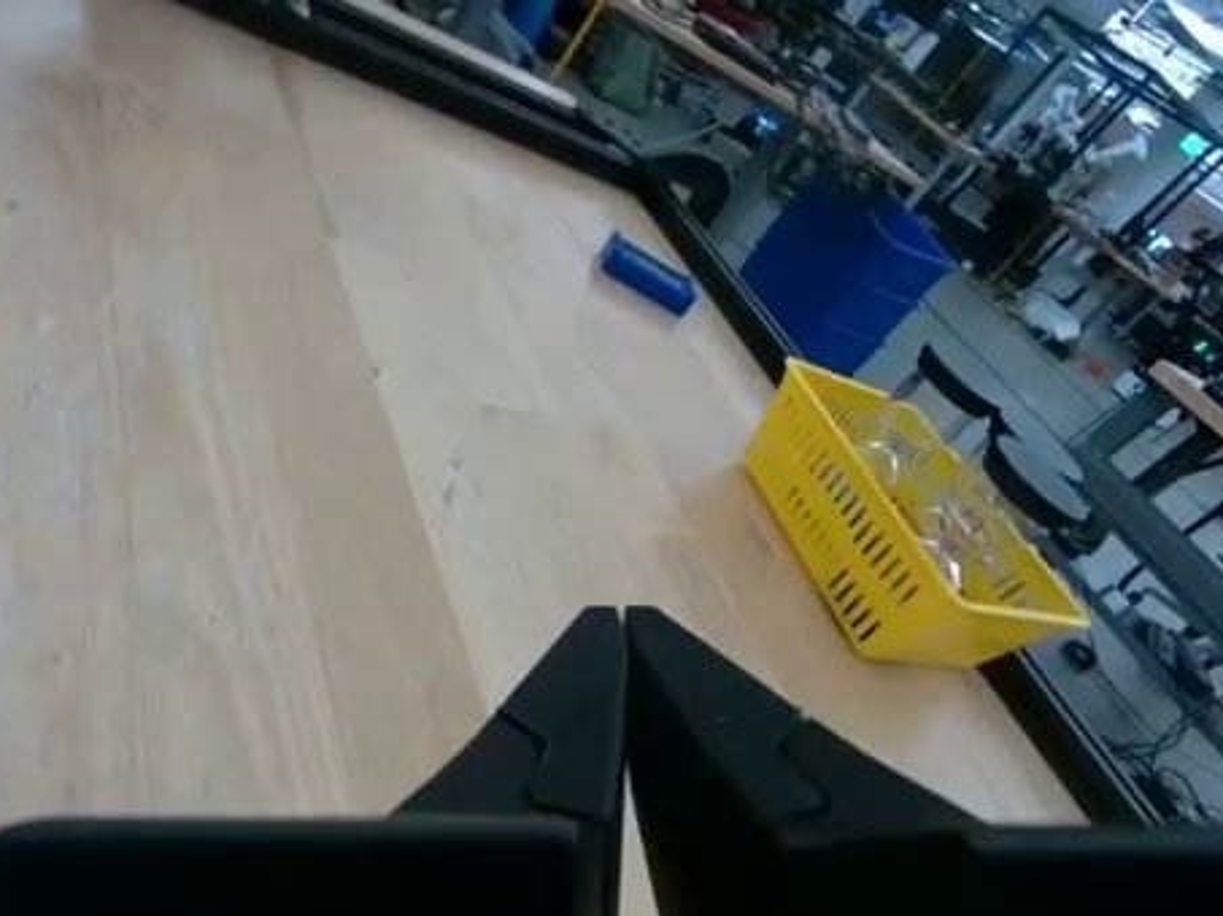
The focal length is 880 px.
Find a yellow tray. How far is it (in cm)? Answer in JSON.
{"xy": [911, 620], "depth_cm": 36.2}
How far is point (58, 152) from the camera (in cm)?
33.2
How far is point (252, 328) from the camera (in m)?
0.32
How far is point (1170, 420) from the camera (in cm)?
219.8
